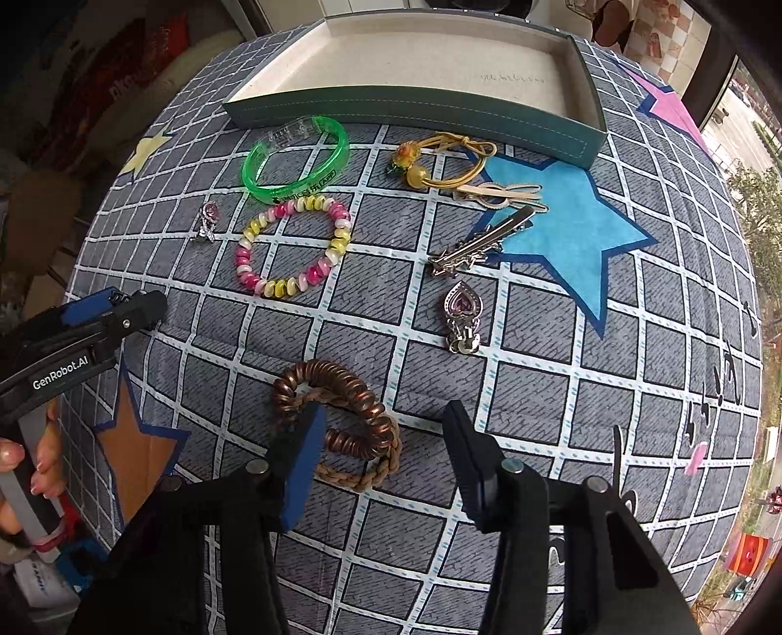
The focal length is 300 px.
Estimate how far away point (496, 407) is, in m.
0.126
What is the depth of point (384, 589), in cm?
11.4
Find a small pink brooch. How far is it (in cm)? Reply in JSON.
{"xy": [208, 220], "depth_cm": 17.4}
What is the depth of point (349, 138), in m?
0.177
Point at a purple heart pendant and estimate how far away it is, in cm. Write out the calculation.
Position in the image: (462, 313)
Endpoints: (445, 318), (480, 318)
Apparent size = 480 - 445 = 35 px
Physical size ~ 1.6 cm
Distance = focal length * physical size / apparent size = 300 * 1.6 / 35 = 13.7 cm
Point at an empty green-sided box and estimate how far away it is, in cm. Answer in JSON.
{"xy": [416, 105], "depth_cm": 15.0}
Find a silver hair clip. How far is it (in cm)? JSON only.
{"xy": [482, 242], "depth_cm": 13.8}
